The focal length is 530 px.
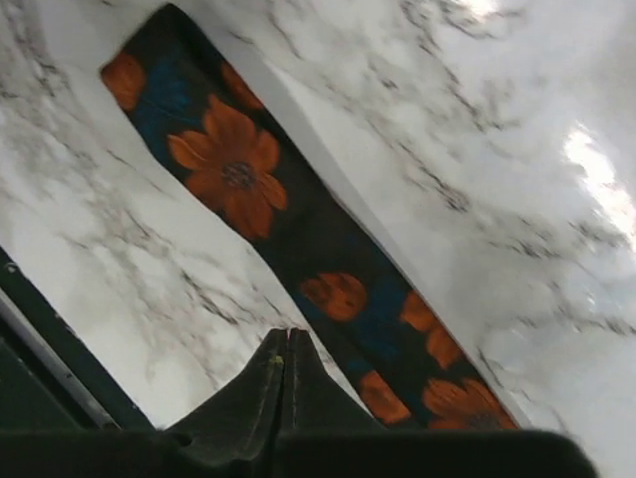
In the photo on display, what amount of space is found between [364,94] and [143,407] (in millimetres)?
172

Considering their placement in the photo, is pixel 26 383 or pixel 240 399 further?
pixel 26 383

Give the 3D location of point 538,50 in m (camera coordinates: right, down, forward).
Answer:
(0.067, -0.057, 0.163)

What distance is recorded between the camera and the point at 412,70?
0.172 metres

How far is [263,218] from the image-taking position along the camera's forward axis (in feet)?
0.579

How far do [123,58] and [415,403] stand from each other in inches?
6.21

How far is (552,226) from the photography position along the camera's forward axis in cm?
17.6

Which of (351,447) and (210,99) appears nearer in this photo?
(351,447)

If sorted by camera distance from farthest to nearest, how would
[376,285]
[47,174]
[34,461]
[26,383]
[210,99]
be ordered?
[26,383], [47,174], [376,285], [210,99], [34,461]

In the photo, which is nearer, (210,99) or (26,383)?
(210,99)

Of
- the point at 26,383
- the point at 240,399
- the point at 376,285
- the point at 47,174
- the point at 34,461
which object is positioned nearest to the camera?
the point at 34,461

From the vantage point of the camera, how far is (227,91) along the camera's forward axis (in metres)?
0.167

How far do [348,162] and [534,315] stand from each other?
0.086 m

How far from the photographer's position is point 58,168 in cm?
21.1

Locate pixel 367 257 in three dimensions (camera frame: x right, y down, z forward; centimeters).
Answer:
(1.7, 0.6, 18.3)

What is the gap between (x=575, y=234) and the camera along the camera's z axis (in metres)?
0.176

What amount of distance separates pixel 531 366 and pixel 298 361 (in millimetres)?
116

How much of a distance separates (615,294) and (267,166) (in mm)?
126

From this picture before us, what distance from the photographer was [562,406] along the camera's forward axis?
194mm

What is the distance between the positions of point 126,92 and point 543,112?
0.133 meters

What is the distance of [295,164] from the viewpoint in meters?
0.173

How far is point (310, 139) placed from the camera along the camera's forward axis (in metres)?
0.186

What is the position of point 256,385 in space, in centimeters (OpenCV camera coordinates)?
(-1.2, 2.8, 9.9)
